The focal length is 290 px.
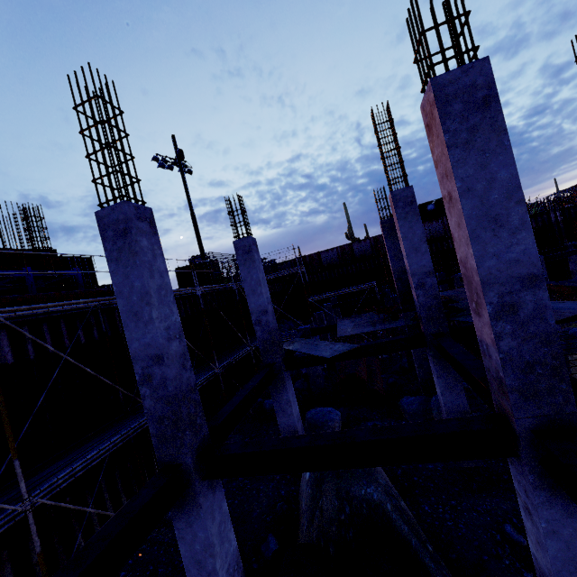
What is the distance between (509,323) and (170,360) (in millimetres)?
4599

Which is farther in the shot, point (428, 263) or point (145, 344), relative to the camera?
point (428, 263)

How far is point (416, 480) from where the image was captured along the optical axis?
834 centimetres

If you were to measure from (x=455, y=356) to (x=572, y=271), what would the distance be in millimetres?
27067

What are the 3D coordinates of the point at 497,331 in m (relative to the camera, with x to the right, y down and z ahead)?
(2.38, 0.49, 3.29)

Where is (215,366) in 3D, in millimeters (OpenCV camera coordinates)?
(-3633, 3856, 14266)

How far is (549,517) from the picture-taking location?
328 centimetres

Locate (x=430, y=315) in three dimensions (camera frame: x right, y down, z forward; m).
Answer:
(3.97, 0.77, 8.06)

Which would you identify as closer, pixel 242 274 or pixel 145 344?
pixel 145 344

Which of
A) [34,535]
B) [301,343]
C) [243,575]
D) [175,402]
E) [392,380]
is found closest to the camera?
[175,402]

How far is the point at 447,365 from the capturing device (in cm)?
804

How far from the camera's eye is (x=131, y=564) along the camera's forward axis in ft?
22.7

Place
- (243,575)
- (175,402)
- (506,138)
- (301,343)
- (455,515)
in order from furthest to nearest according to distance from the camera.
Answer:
1. (301,343)
2. (455,515)
3. (243,575)
4. (175,402)
5. (506,138)

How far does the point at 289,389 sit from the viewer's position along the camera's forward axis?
9.47 m

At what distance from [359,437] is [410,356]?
15391 mm

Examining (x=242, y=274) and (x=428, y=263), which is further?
(x=242, y=274)

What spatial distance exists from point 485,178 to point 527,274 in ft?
3.82

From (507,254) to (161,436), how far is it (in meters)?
5.35

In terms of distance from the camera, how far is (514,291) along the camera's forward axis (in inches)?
127

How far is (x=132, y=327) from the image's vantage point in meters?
4.54

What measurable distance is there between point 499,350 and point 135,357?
16.4 ft

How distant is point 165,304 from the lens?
4.74 metres

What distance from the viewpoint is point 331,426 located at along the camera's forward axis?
441 inches
